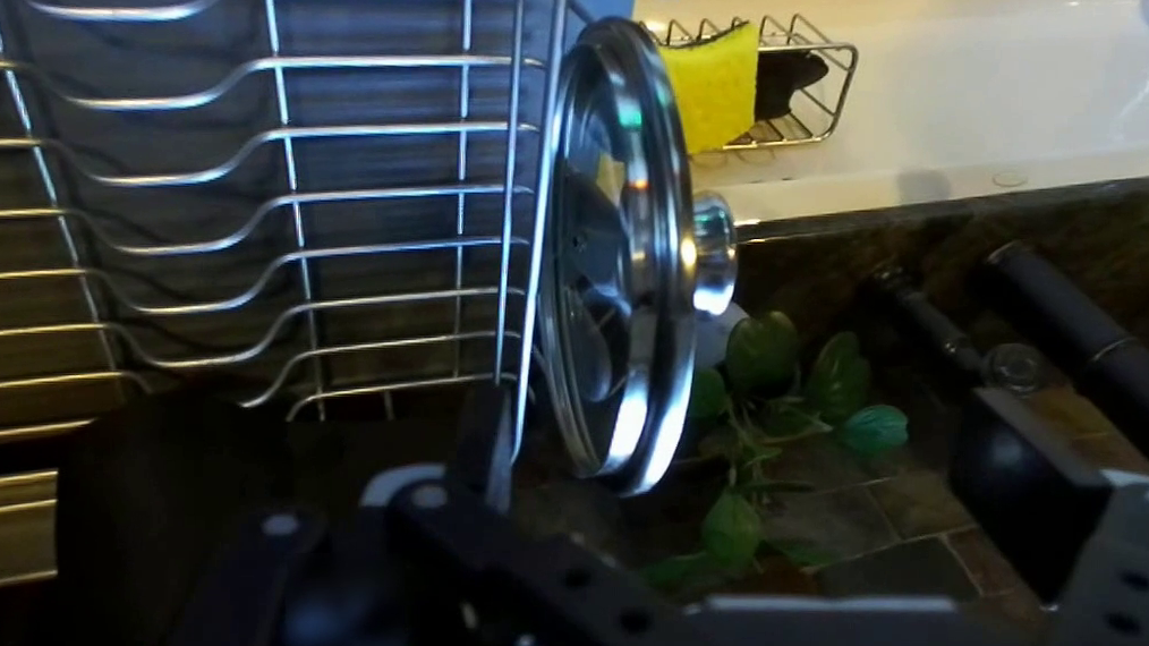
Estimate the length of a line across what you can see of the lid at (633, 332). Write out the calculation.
Actual size ~ 12.9 cm
Edges: (623, 492), (653, 45)
Apparent size = sqrt((653 - 623)**2 + (492 - 45)**2) = 448 px
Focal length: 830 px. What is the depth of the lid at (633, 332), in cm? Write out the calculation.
Depth = focal length * actual size / apparent size = 830 * 12.9 / 448 = 23.9 cm
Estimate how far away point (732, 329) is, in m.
0.488
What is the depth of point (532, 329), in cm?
34.6
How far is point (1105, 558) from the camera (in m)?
0.095
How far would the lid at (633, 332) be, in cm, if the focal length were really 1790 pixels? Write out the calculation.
Depth = focal length * actual size / apparent size = 1790 * 12.9 / 448 = 51.5 cm
